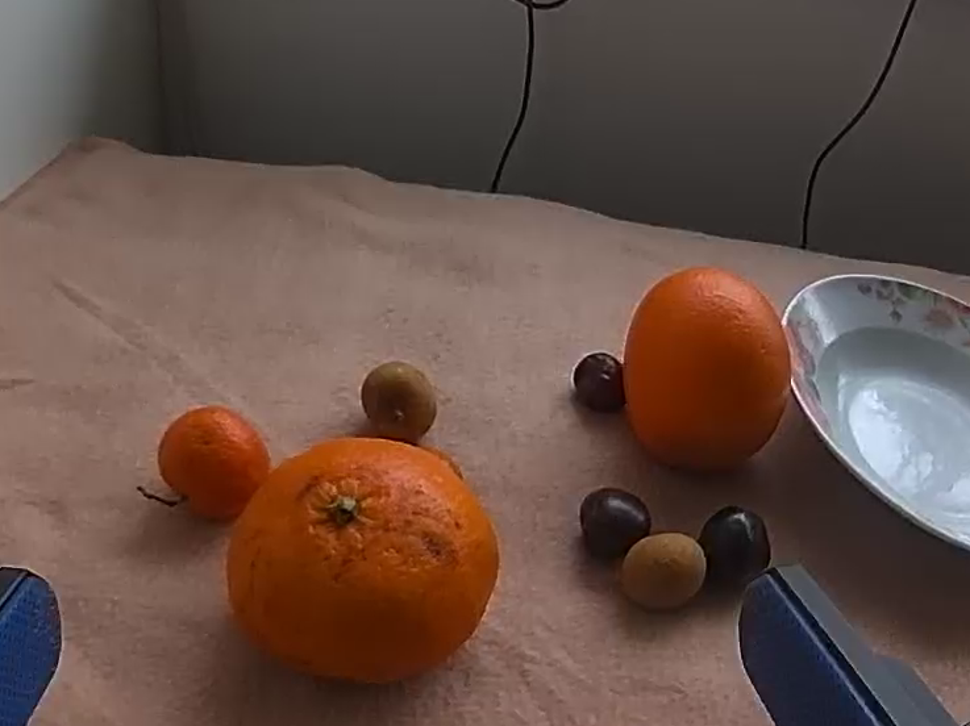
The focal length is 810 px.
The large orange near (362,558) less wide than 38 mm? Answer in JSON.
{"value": false}

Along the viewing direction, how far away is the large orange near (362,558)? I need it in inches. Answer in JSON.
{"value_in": 7.7}

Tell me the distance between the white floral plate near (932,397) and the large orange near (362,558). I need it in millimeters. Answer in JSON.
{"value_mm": 296}

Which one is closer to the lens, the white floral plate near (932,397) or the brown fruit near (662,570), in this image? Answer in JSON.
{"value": "brown fruit"}

